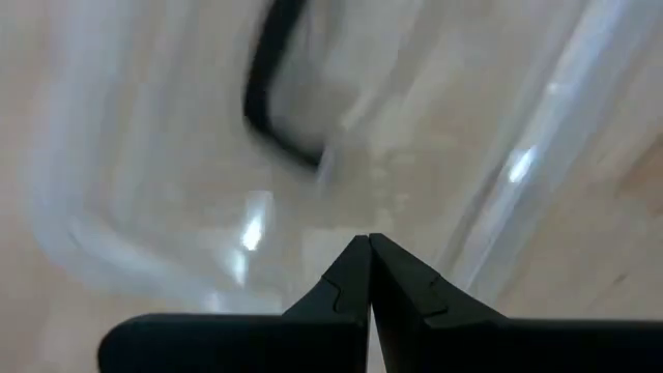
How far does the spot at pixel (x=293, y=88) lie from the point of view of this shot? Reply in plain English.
That's 13.8 centimeters.
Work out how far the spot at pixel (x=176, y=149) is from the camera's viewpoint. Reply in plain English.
About 14.0 centimeters.
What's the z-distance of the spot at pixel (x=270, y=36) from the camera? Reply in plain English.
Around 13.2 centimeters.
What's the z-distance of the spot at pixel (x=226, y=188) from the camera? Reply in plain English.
That's 14.6 centimeters.
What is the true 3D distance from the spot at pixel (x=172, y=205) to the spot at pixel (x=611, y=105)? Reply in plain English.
It's about 20.0 centimeters.
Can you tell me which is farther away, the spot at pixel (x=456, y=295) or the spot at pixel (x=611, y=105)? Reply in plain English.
The spot at pixel (x=611, y=105).
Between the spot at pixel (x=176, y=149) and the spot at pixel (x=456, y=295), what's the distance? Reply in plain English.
roughly 12.3 centimeters
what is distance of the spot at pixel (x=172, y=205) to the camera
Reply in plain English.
Roughly 14.6 centimeters.
